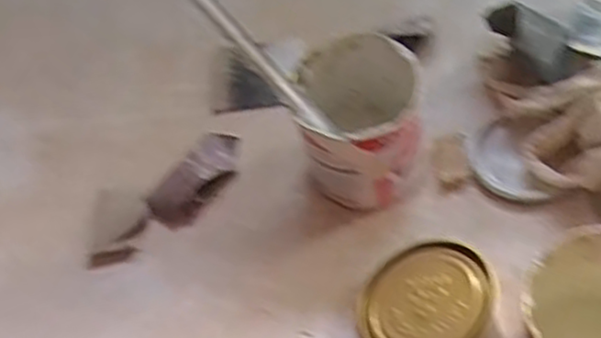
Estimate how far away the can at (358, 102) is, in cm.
60.7
